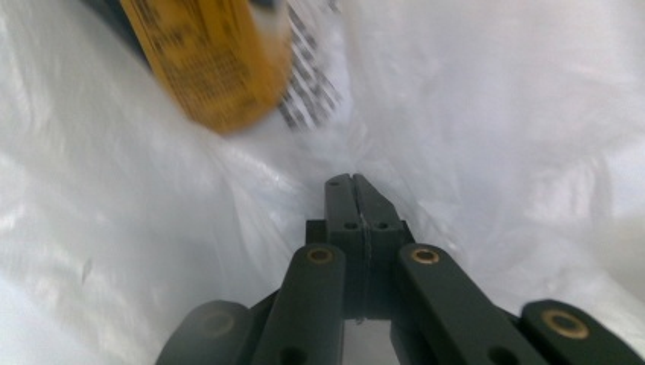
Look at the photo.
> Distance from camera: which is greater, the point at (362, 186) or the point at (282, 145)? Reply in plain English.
Of the pair the point at (362, 186) and the point at (282, 145), the one farther out is the point at (282, 145).
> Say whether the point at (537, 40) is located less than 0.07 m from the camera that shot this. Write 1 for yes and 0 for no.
0
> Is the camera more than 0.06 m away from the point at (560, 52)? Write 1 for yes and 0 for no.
1
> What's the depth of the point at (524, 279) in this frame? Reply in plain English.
The point at (524, 279) appears at a camera distance of 0.131 m.
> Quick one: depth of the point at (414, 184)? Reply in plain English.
The range from the camera to the point at (414, 184) is 0.138 m.
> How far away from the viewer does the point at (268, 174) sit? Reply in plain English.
The camera is separated from the point at (268, 174) by 0.133 m.
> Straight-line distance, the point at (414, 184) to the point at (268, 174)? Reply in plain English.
A string stretched from the point at (414, 184) to the point at (268, 174) would measure 0.060 m.
